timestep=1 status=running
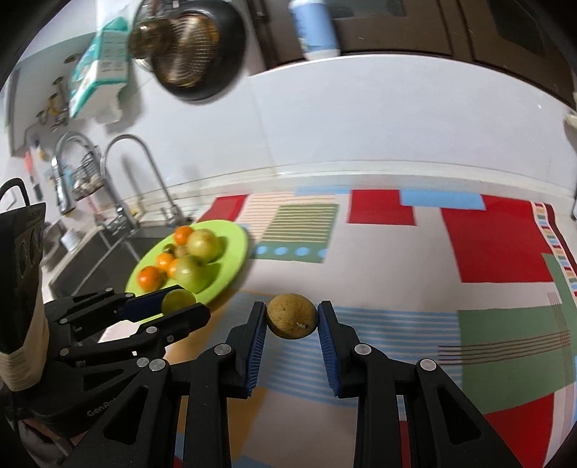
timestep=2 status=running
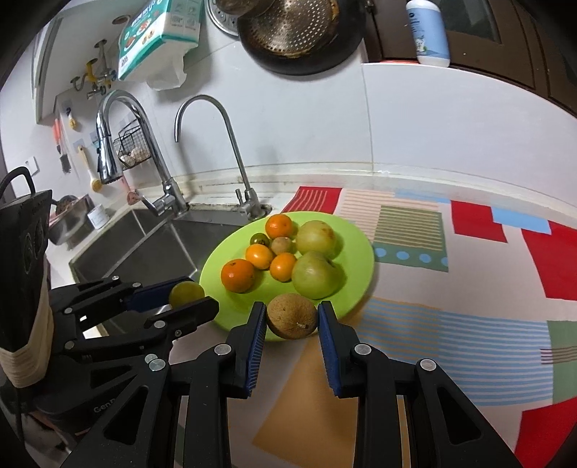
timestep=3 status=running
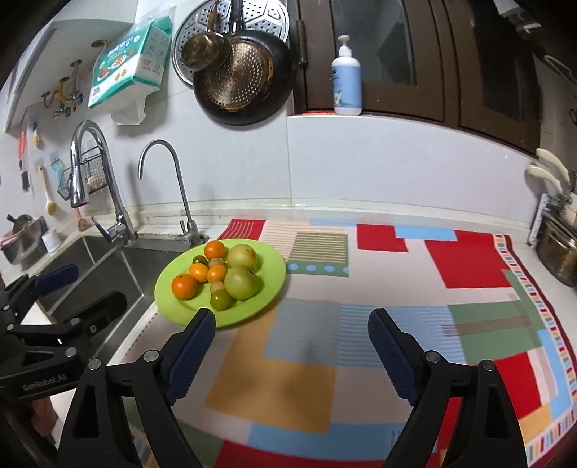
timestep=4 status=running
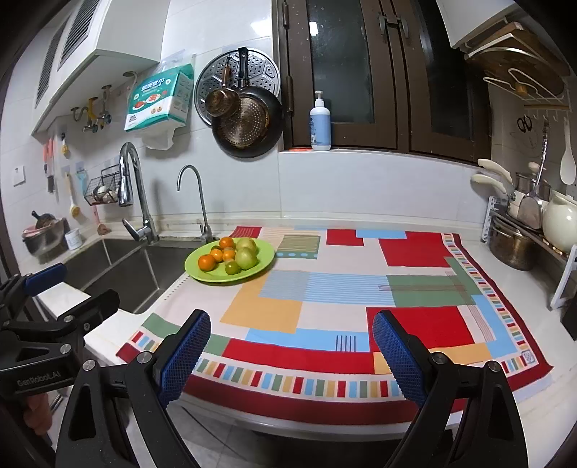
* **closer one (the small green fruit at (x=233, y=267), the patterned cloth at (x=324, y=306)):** patterned cloth
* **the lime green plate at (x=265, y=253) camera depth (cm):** 53
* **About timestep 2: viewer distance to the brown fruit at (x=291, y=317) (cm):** 10
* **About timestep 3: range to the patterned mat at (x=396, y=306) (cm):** 28
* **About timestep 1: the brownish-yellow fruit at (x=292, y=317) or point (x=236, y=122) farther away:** point (x=236, y=122)
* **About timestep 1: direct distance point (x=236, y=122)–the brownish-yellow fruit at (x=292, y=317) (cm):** 40
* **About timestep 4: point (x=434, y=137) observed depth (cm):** 55
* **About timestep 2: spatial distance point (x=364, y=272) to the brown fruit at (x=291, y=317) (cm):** 15
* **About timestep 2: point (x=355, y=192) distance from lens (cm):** 39
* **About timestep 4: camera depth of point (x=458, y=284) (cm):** 39
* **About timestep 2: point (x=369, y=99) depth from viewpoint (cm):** 29
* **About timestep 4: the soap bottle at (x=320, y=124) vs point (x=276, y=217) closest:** soap bottle at (x=320, y=124)
